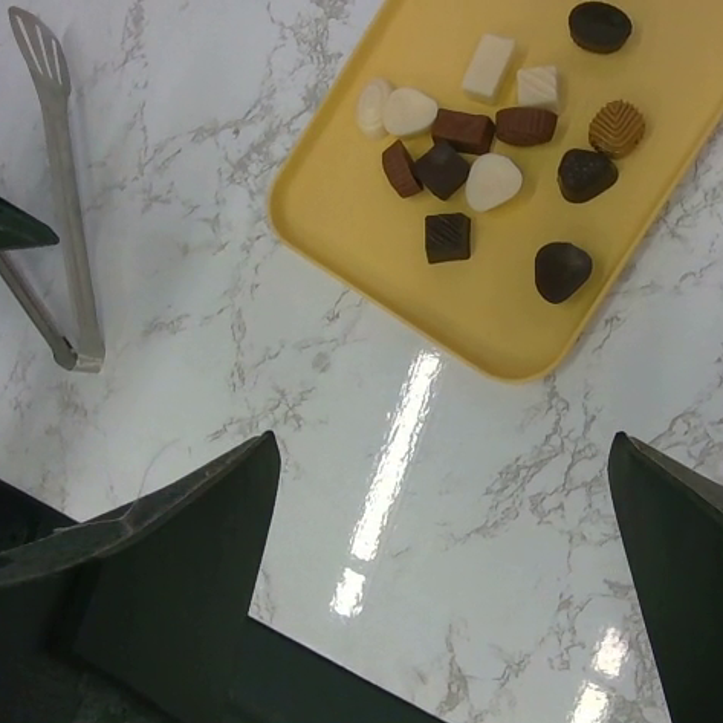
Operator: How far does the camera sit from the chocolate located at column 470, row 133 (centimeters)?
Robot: approx. 35.3 cm
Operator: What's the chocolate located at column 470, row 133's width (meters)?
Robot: approx. 0.022 m
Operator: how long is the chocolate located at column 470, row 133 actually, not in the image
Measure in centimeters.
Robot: approx. 3.6 cm
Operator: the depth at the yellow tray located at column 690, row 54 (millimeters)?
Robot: approx. 342 mm
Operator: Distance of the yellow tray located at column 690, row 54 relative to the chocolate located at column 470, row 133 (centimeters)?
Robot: approx. 13.4 cm
